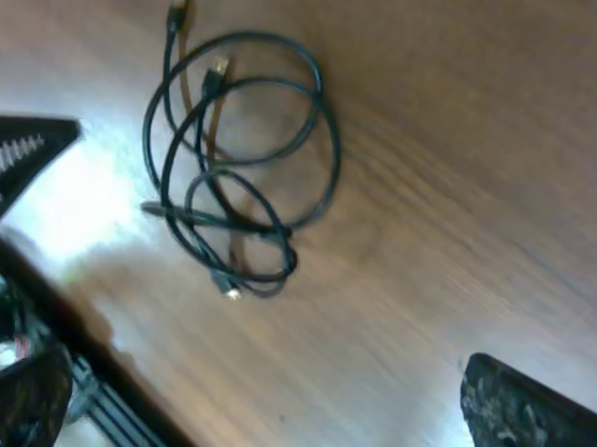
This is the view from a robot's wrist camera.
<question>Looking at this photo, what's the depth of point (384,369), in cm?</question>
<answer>About 31.7 centimetres</answer>
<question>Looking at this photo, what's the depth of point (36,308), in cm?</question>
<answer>About 42.9 centimetres</answer>
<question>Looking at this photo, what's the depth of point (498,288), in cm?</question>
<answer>About 28.0 centimetres</answer>
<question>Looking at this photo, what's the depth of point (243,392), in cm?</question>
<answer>About 36.8 centimetres</answer>
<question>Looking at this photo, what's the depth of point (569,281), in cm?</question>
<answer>About 26.5 centimetres</answer>
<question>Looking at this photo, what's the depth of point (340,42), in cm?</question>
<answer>About 29.5 centimetres</answer>
